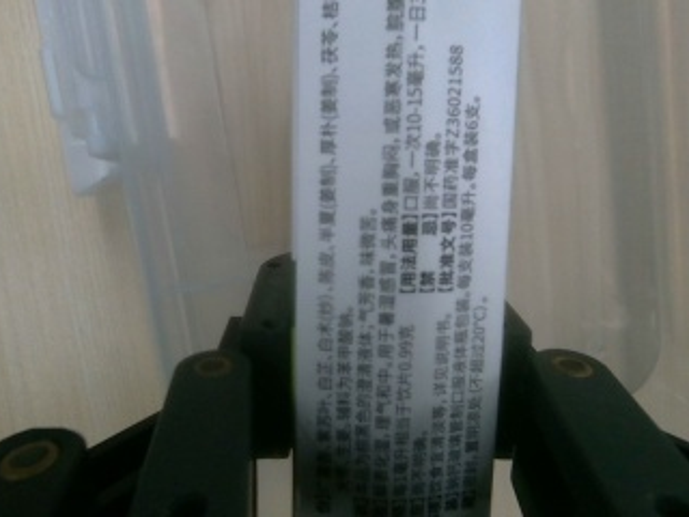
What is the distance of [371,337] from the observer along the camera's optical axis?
0.231 ft

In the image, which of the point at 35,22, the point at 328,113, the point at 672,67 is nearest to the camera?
the point at 328,113

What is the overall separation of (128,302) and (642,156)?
0.762ft

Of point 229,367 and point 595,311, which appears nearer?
point 229,367

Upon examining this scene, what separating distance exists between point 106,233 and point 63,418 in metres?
0.086

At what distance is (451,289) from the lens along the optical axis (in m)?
0.071

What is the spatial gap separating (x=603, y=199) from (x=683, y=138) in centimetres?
4.2

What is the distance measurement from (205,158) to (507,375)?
0.156m

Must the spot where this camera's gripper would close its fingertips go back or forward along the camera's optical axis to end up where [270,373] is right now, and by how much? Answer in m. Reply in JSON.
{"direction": "back", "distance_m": 0.033}

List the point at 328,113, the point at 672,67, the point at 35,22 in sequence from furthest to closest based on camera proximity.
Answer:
1. the point at 672,67
2. the point at 35,22
3. the point at 328,113

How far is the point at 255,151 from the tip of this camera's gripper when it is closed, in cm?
10.5

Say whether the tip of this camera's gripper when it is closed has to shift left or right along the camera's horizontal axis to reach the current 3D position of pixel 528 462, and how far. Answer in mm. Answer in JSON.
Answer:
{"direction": "right", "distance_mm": 26}

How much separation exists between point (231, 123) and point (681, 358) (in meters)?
0.228

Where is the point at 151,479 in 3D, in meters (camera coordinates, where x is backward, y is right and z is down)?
(-0.053, -0.023, 0.026)

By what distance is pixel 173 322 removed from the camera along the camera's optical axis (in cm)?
20.1

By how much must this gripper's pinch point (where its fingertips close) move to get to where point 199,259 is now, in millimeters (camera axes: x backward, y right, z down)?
(-86, -65, -6)

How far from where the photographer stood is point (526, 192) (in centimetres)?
20.7

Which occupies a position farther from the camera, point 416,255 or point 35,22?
point 35,22

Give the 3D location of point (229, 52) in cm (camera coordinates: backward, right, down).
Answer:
(-19.0, -4.7, -8.5)

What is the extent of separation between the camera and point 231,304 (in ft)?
0.663

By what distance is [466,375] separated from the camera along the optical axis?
7.3cm

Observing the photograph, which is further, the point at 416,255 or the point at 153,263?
the point at 153,263

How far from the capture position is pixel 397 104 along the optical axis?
0.065 m

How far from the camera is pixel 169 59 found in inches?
7.43

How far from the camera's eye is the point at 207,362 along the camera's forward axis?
0.076m

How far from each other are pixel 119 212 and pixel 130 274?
0.027 meters

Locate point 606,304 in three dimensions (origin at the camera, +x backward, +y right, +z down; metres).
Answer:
(-0.216, 0.117, 0.021)
